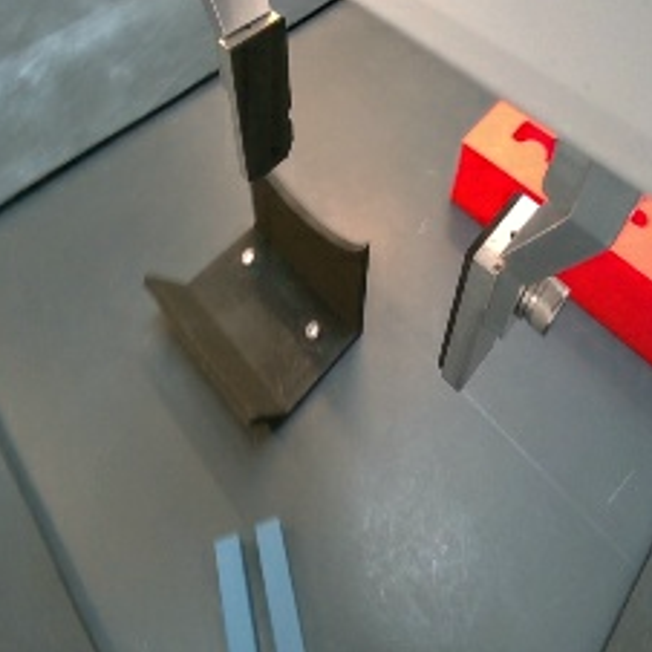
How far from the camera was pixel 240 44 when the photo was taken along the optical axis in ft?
0.50

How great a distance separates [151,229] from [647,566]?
15.91 inches

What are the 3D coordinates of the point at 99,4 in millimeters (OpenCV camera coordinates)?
(-217, -231, 432)

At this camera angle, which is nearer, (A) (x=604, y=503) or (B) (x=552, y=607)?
(B) (x=552, y=607)

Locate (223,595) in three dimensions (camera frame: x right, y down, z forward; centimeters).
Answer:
(-5.7, 11.3, 25.0)

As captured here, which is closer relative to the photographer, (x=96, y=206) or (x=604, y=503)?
(x=604, y=503)

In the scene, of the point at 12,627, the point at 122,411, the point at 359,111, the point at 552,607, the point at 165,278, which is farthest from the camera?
the point at 359,111

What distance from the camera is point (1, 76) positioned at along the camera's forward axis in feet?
1.30

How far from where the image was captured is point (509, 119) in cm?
38.0

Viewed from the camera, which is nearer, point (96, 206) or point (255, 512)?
point (255, 512)

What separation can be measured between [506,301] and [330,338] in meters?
0.23

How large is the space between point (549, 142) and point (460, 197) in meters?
0.08

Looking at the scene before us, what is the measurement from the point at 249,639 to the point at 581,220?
0.23m

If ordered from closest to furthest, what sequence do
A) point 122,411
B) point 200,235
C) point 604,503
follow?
point 604,503 < point 122,411 < point 200,235

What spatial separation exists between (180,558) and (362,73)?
1.331 feet

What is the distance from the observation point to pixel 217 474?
296 mm

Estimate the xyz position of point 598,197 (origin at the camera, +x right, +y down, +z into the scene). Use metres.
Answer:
(0.051, -0.018, 0.082)

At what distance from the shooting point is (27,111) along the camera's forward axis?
1.333 ft

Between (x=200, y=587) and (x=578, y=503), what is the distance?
0.790 ft

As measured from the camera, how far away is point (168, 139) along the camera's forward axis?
445 mm

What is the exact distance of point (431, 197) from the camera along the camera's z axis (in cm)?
41.0

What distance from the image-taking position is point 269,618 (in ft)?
0.85

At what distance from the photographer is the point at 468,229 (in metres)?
0.39
